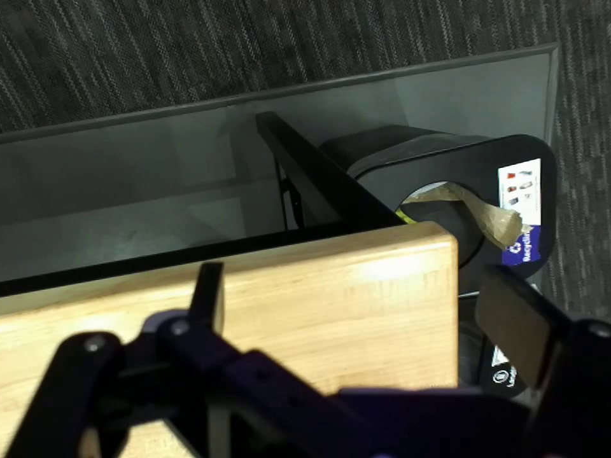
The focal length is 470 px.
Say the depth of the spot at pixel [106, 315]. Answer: 13.2 inches
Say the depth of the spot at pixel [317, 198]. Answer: 21.9 inches
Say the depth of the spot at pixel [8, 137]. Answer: 45.0 inches
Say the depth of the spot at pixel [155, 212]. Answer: 50.2 inches
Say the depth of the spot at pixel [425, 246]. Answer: 14.2 inches
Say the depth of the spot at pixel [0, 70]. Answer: 43.3 inches
